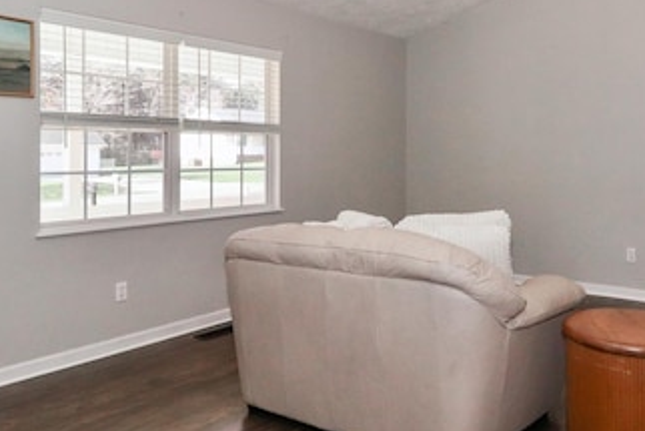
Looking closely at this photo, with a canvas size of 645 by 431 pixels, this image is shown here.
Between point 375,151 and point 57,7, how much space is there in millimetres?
3026

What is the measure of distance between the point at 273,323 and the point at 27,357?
1729mm

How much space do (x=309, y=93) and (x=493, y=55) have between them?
1.76 metres

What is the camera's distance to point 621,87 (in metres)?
4.78

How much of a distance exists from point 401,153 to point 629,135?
2.28 m

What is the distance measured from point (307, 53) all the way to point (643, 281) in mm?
3345

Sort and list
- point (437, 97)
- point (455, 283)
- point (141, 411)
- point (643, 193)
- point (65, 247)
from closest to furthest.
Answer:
point (455, 283), point (141, 411), point (65, 247), point (643, 193), point (437, 97)

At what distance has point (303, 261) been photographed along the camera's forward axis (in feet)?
8.55

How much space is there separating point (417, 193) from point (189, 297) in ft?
8.59

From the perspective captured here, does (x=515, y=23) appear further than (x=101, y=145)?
Yes

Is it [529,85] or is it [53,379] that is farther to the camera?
[529,85]

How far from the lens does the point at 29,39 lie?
3666 millimetres

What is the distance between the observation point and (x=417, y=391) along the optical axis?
234 centimetres

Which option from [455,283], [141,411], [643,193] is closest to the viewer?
[455,283]

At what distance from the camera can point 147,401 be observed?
11.1ft

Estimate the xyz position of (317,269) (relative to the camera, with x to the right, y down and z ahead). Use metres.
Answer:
(0.00, 0.21, 2.57)

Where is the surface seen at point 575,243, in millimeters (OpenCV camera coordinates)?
(2197, 248, 5182)

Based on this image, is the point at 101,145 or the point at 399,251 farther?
the point at 101,145

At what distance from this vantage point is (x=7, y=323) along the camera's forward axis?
375 cm

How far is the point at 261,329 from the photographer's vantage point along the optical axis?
2.90 metres

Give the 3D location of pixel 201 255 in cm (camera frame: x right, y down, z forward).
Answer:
(-81, 26, 465)

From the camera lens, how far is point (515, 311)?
88.0 inches

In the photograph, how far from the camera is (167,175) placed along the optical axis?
445cm
